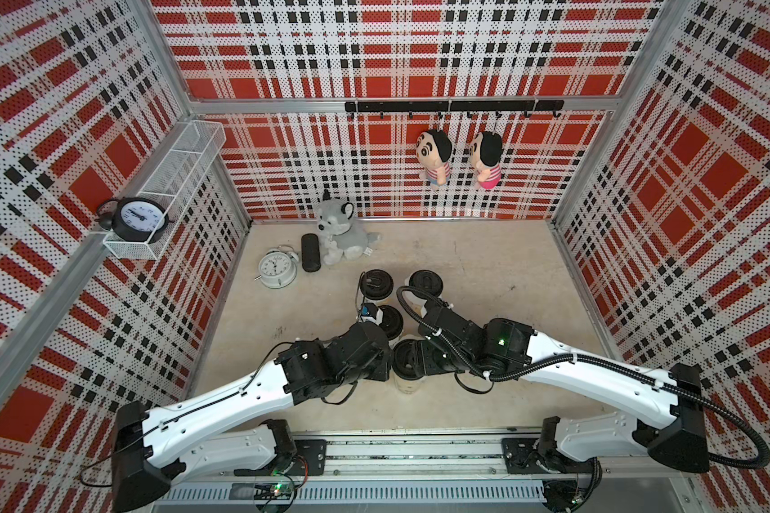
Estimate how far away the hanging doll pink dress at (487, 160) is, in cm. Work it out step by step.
Endpoints: (487, 131), (487, 188)
Physical size ≈ 16.7 cm
Apparent size = 188 − 131 = 57 px
Focal length ≈ 330 px
Depth = focal length × physical size ÷ apparent size = 330 × 16.7 ÷ 57 = 96.7 cm
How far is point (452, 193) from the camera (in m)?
1.218
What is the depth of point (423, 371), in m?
0.616
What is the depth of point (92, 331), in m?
0.630
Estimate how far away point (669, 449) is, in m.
0.421
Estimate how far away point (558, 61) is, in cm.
84.7
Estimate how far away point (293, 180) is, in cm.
114.7
